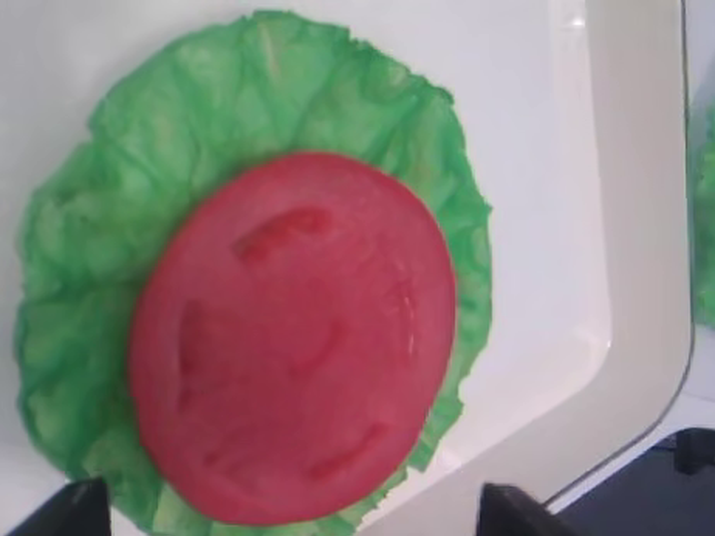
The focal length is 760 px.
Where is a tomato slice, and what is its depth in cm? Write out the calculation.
Location: (293, 329)
Edges: (216, 517), (364, 165)
Span in pixels = √((364 − 216)² + (517 − 165)²) = 382 px
Actual span ≈ 8.2 cm
Depth = focal length × actual span / span in pixels = 760 × 8.2 / 382 = 16.3 cm
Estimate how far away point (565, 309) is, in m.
0.256
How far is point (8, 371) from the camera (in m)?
0.164
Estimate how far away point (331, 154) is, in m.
0.159
